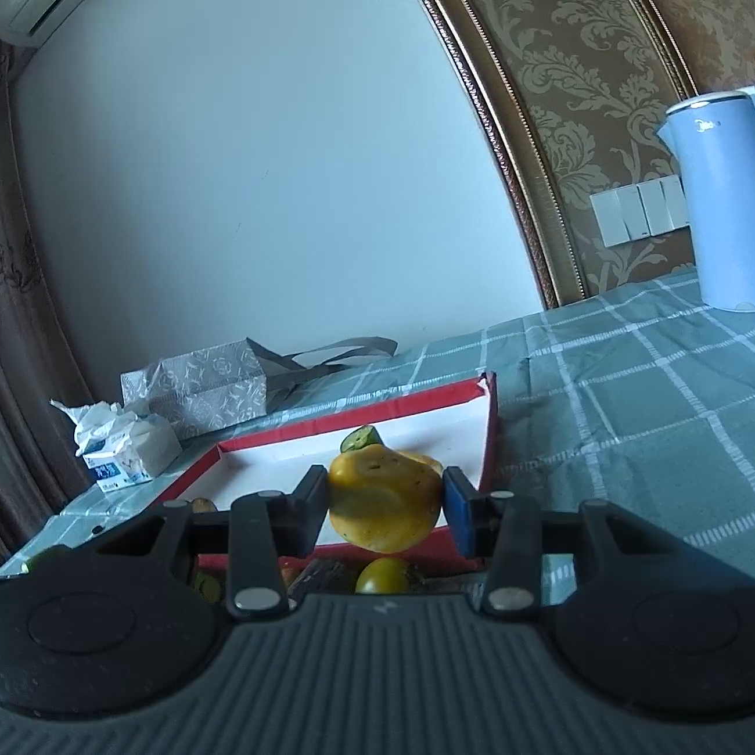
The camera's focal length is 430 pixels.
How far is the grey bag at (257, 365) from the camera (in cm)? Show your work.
Physical size ≈ 10.4 cm
Edges: (251, 340), (270, 411)
Size in the image = √((270 − 251)² + (411 − 340)²) = 73 px
Distance from the camera = focal length × physical size ÷ size in the image = 430 × 10.4 ÷ 73 = 61.3 cm
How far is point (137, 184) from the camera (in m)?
0.858
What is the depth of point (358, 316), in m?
0.840
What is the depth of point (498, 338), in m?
0.568
